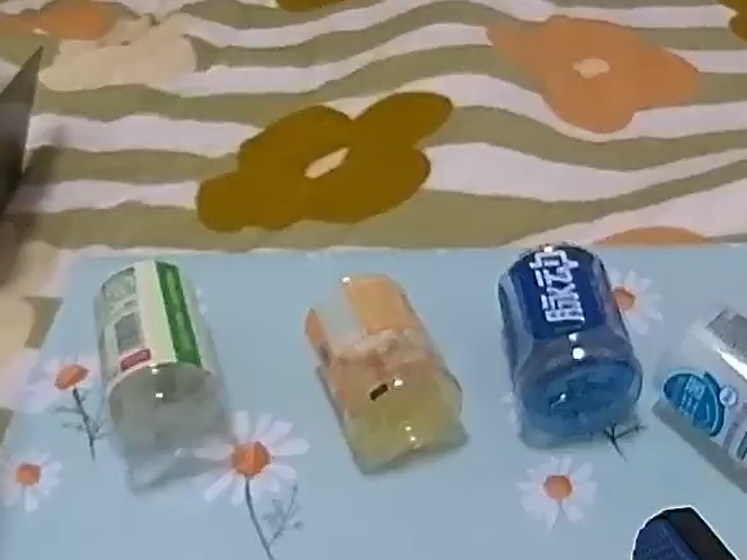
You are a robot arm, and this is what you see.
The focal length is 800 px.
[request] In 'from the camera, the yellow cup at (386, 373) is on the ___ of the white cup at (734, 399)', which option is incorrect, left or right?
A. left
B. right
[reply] B
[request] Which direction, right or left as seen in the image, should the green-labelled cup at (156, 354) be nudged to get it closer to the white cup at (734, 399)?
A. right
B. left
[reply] A
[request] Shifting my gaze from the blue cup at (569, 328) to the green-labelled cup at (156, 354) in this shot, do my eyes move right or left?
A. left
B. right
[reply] A
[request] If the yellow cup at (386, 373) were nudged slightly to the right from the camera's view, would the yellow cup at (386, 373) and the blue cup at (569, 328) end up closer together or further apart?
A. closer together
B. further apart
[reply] A
